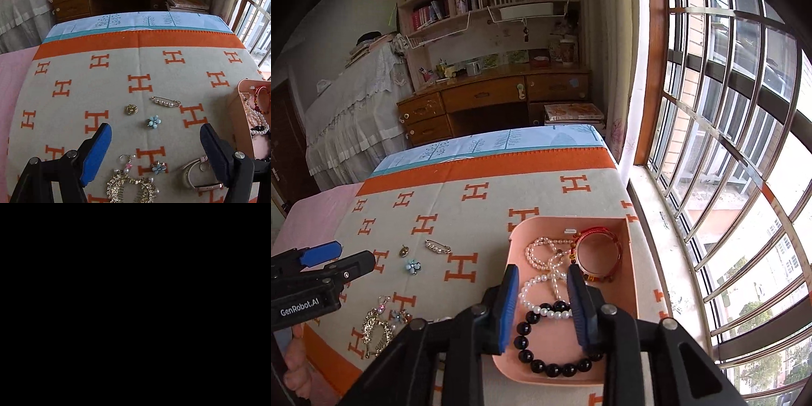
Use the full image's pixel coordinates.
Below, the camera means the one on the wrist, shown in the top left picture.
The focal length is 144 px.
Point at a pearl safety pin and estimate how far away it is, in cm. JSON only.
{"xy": [166, 102], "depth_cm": 25.6}
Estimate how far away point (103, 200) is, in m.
0.159
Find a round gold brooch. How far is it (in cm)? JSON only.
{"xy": [131, 109], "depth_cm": 24.7}
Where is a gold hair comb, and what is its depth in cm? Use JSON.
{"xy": [131, 189], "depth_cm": 17.5}
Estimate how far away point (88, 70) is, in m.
0.296
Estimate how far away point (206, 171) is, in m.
0.193
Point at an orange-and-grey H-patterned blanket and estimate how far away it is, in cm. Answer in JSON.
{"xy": [113, 80], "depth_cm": 28.4}
